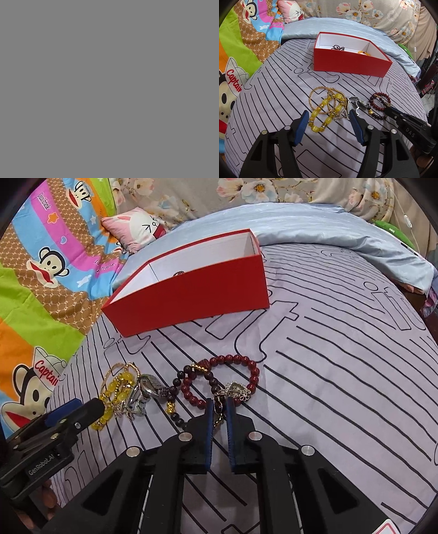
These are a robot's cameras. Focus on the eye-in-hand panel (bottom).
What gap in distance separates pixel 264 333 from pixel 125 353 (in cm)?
19.2

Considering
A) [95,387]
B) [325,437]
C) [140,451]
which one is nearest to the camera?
[140,451]

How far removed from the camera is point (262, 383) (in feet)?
0.448

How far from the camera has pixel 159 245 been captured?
0.545 metres

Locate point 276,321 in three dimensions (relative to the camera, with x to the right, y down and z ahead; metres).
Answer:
(0.060, -0.043, 0.170)

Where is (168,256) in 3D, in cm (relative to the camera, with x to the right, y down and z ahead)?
(-10.8, -22.3, 29.5)

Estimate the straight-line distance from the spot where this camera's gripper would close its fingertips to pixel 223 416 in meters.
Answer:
0.007

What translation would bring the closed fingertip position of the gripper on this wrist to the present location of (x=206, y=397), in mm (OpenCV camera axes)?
(-13, -6, 16)

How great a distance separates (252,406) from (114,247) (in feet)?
3.250

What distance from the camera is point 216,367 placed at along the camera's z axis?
0.160 m

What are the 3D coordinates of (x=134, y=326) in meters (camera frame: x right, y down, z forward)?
(-0.126, -0.053, 0.224)

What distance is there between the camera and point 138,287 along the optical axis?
0.281m

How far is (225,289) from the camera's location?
170mm

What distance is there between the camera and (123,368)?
203mm

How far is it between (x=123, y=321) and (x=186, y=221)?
109.4cm

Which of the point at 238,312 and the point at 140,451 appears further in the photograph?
the point at 238,312

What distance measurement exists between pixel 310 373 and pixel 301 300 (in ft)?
0.330

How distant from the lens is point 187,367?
155 millimetres

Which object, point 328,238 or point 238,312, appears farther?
point 328,238

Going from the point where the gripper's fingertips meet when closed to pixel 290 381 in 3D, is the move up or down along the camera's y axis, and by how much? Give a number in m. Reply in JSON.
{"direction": "up", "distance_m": 0.020}

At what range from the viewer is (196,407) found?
142 millimetres

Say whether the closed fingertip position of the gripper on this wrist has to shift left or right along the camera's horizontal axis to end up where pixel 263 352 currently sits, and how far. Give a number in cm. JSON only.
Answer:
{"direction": "right", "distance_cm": 3.8}

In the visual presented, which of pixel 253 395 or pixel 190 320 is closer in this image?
pixel 253 395

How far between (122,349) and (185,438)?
209 mm

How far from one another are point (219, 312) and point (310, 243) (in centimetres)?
31.7

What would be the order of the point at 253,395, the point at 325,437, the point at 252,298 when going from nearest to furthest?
the point at 325,437, the point at 253,395, the point at 252,298

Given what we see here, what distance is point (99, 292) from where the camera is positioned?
1.381 ft
